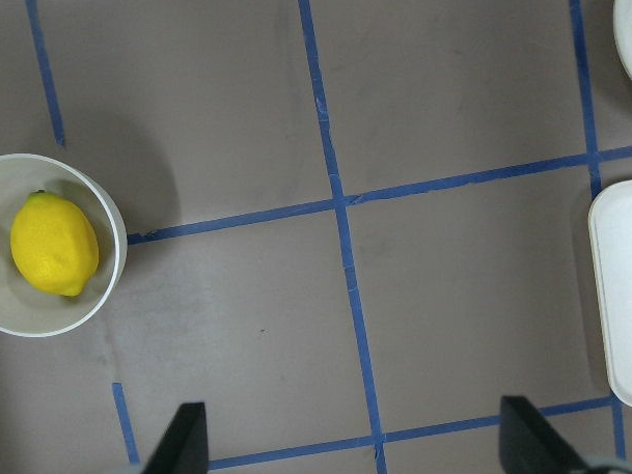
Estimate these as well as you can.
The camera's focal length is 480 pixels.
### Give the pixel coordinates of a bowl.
118,252

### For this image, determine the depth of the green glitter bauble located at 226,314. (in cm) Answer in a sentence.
I'd need a view that shows the green glitter bauble, and this one doesn't.

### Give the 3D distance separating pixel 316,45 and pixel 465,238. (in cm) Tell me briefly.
Roughly 22.4 cm.

